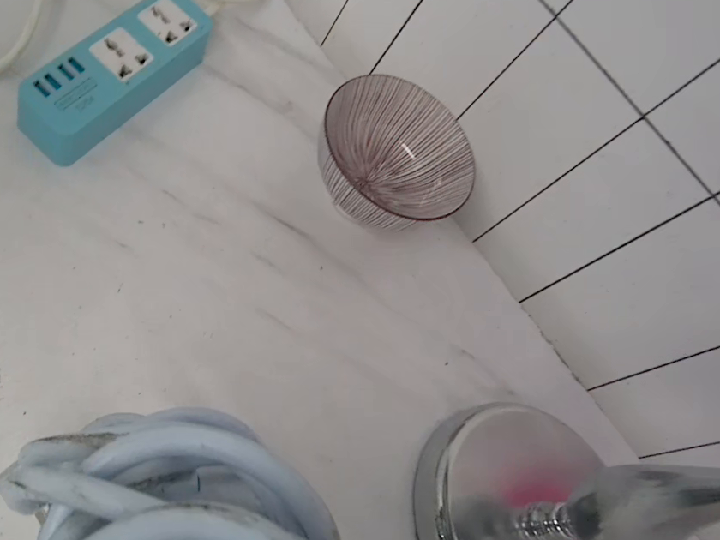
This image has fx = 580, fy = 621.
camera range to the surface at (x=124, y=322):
33.4 cm
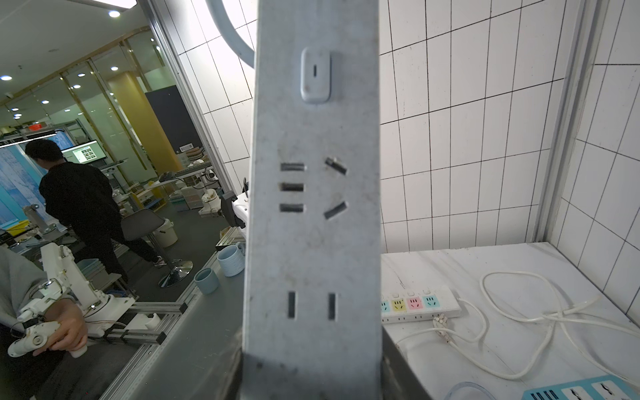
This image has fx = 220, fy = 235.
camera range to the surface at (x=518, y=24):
51.3 cm
